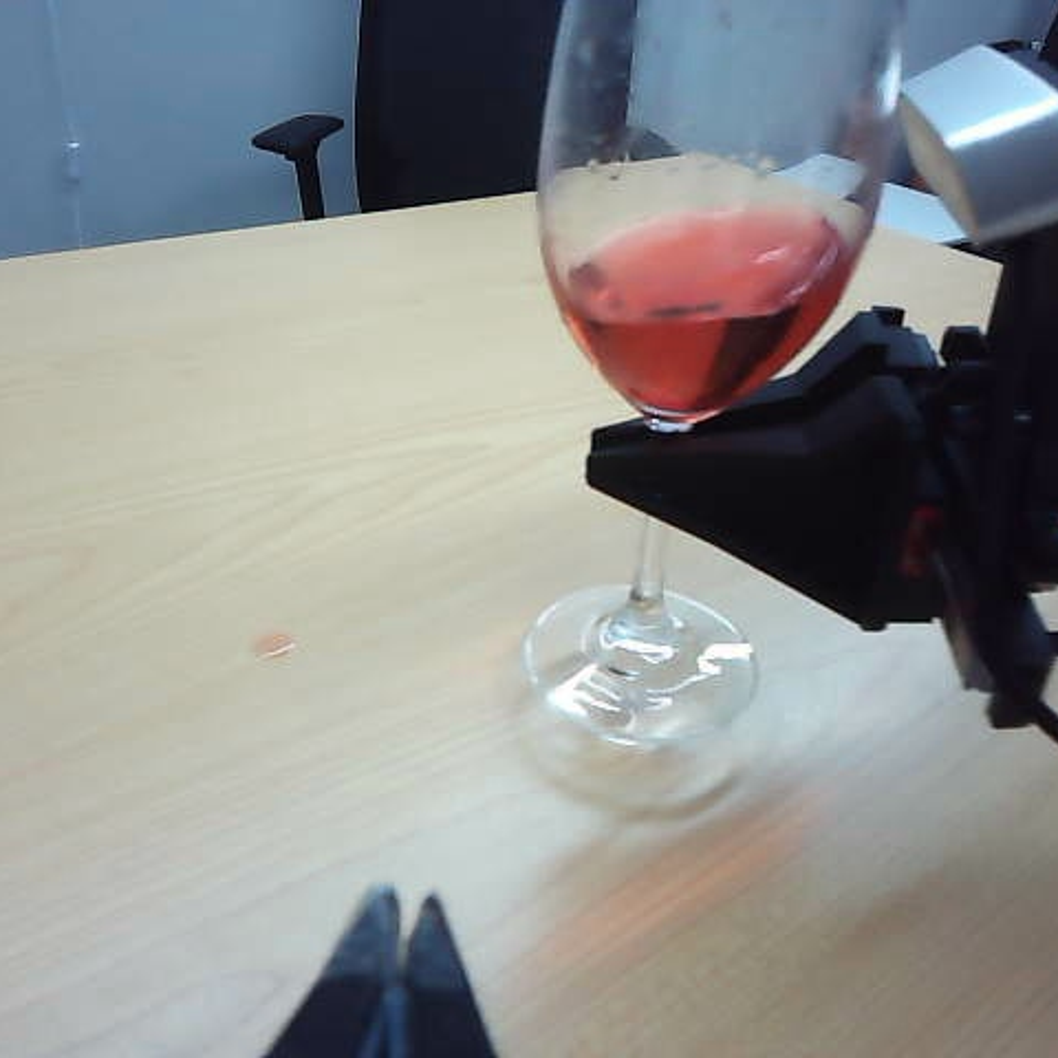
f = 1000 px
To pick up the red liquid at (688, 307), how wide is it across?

Roughly 2.3 in

